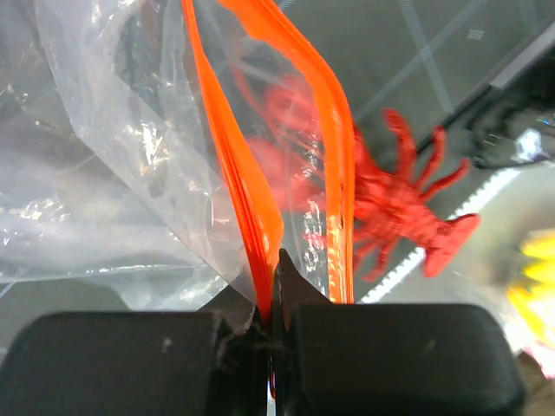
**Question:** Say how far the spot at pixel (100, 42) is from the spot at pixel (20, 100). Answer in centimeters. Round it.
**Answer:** 6 centimeters

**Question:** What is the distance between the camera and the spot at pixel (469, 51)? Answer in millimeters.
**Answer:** 305 millimeters

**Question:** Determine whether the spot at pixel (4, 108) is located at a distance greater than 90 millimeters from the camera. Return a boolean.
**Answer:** true

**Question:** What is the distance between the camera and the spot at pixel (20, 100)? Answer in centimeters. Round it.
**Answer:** 22 centimeters

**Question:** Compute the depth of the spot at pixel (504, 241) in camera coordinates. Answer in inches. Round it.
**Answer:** 19 inches

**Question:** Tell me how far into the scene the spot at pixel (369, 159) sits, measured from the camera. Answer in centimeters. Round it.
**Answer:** 30 centimeters

